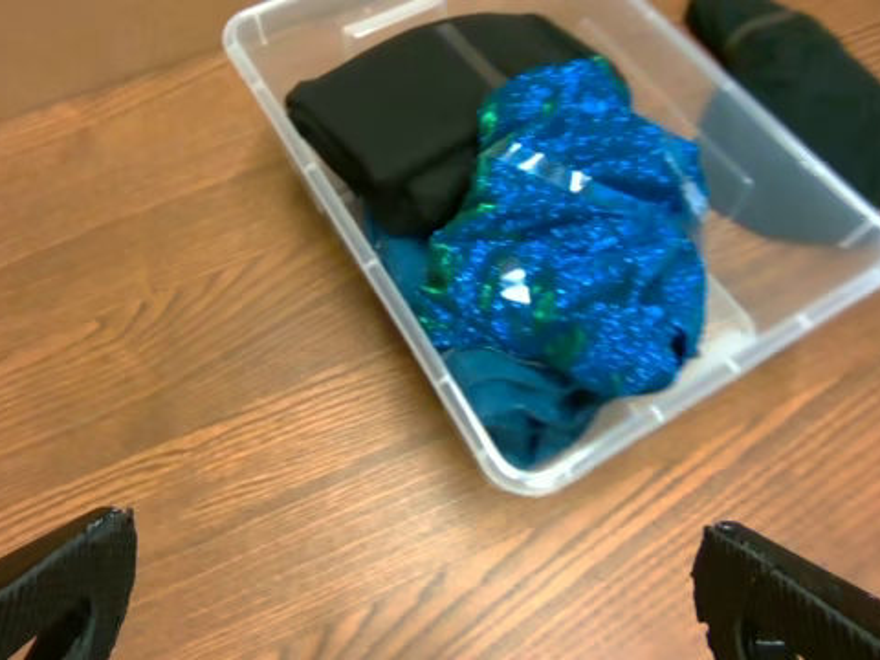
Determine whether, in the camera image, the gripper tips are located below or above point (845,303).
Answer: The gripper tips appear below point (845,303) in the camera image.
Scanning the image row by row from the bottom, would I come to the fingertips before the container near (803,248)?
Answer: Yes.
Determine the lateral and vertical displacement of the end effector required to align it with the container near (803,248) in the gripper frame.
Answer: The gripper should go 24.9 centimeters to the right and 4.8 centimeters down.
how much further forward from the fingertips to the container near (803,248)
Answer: 29.8 centimeters forward.
